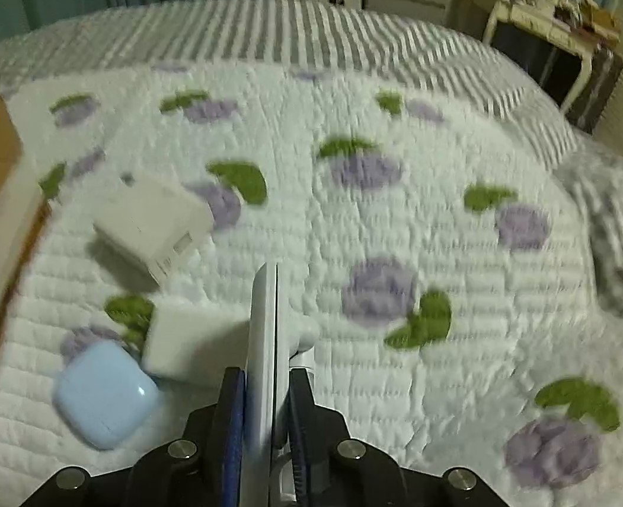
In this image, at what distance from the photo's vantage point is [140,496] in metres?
0.055

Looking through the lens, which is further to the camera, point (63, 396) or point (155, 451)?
point (63, 396)

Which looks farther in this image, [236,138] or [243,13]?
[243,13]

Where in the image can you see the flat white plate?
[262,390]

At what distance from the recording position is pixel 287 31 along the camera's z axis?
0.398 m

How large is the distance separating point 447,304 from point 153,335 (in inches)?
6.58

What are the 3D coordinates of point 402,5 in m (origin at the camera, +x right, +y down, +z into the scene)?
(0.483, -1.216, 1.462)

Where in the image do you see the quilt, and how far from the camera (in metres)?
[443,253], 0.223 metres

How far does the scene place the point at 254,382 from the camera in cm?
10.6

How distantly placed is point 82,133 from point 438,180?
0.303 meters

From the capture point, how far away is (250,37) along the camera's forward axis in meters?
0.382

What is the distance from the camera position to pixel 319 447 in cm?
7.9

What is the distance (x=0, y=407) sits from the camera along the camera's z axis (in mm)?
136

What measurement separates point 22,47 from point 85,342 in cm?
58.7

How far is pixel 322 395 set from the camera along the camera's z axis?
183 millimetres

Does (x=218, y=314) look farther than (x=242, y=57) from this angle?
No

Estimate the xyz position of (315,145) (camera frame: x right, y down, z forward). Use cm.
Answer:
(0.4, -8.2, 27.0)

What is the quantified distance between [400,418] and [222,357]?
0.100 meters

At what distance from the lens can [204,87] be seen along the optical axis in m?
0.309
